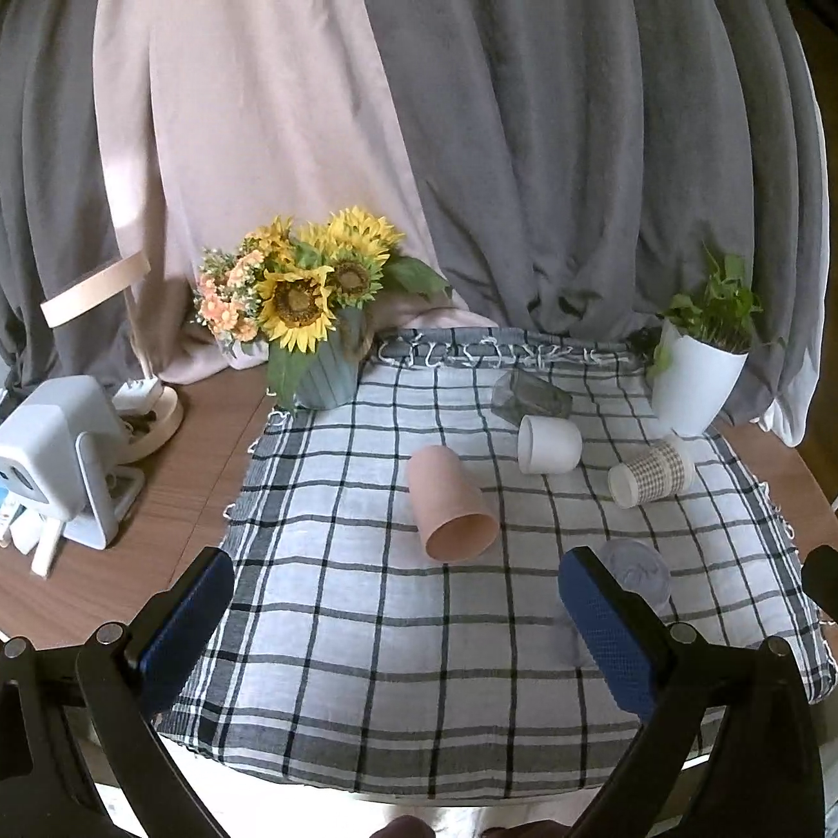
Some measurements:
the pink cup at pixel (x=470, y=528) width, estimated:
6.9 cm
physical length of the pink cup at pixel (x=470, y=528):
12.5 cm
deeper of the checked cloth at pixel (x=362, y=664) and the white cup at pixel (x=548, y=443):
the white cup
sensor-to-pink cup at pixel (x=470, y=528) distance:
39.4 cm
